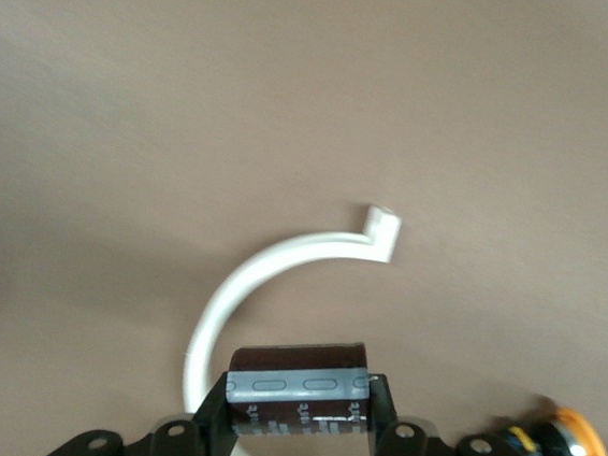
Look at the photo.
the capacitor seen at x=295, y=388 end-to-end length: 48 millimeters
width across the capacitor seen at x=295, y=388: 29 millimeters
